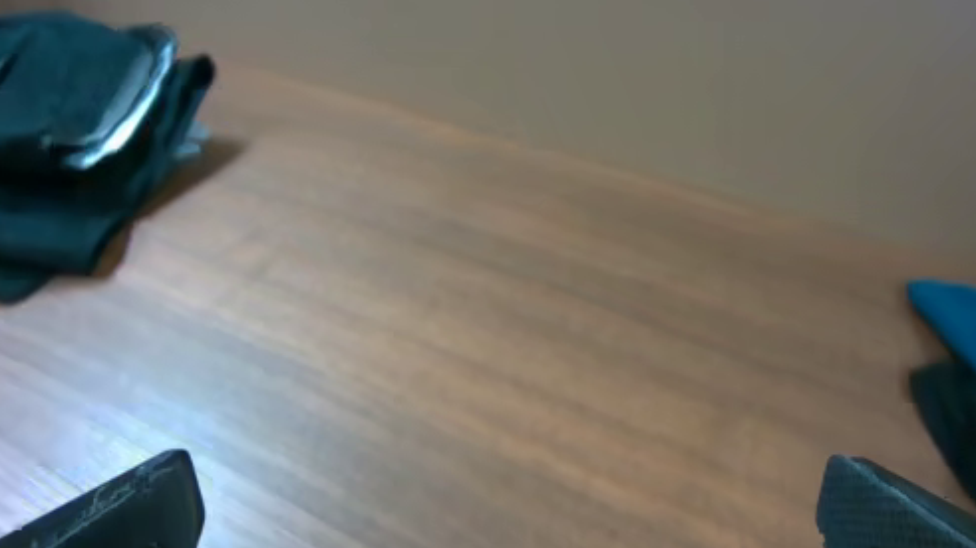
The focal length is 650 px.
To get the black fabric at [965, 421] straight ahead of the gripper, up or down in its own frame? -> down
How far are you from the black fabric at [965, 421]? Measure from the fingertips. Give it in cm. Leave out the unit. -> 40.8
